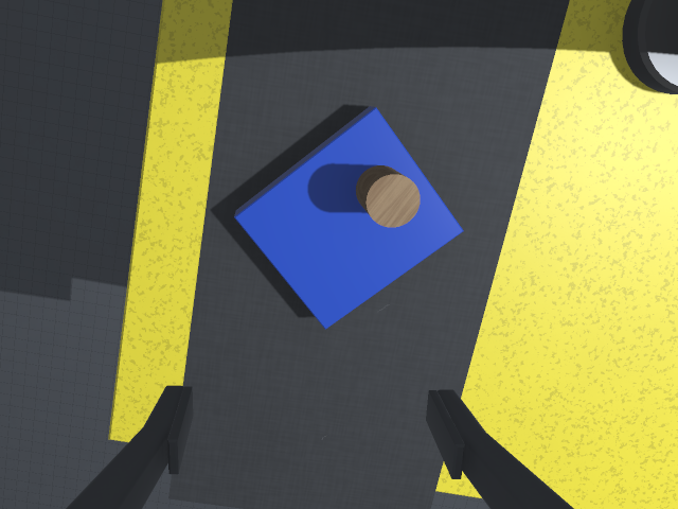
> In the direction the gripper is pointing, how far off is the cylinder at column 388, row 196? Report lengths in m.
0.207 m forward.
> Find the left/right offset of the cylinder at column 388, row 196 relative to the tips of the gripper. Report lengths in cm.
From here, 5.8 cm right.
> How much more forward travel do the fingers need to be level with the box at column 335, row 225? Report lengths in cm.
Roughly 25.0 cm.
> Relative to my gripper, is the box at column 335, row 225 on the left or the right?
Right, that's it.
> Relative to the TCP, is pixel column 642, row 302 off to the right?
yes
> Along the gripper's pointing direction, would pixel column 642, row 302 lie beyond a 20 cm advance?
yes
